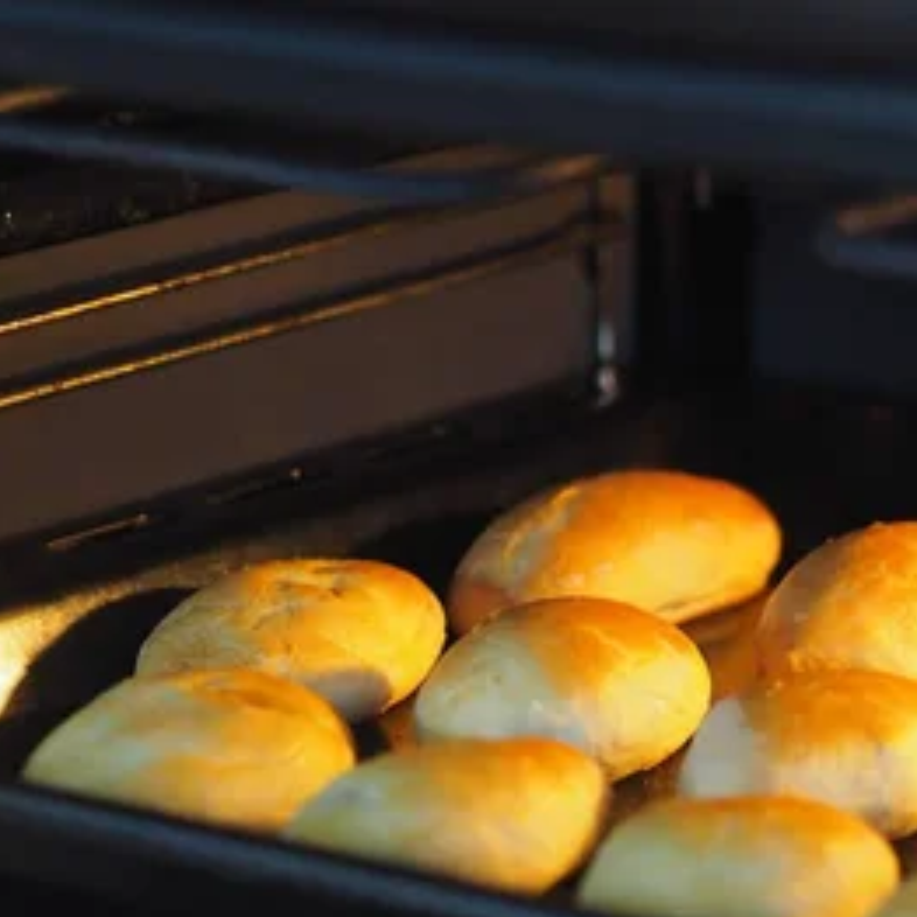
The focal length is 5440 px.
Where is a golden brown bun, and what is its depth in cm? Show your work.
Location: (201, 747)
Endpoints: (33, 750), (351, 743)
Size in pixels = √((351 - 33)² + (750 - 743)²) = 318 px
True size ≈ 8.1 cm
Depth = focal length · true size / size in pixels = 5440 · 8.1 / 318 = 138.6 cm
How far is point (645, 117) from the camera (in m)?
1.15
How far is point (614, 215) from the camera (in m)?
1.69
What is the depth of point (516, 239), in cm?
165.2
